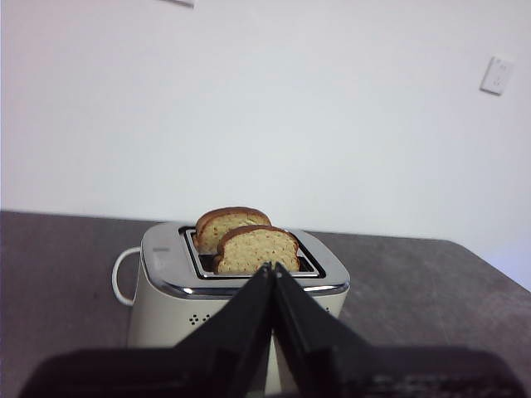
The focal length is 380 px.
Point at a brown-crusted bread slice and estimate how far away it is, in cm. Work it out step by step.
Location: (250, 246)
Edges: (217, 249), (297, 249)
Apparent size = 297 − 217 = 80 px
True size ≈ 9.8 cm
Depth = focal length × true size ÷ apparent size = 380 × 9.8 ÷ 80 = 46.6 cm
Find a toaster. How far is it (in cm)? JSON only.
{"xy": [179, 292], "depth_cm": 37.4}
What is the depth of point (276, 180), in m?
0.948
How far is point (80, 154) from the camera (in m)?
0.776
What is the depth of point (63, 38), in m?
0.689
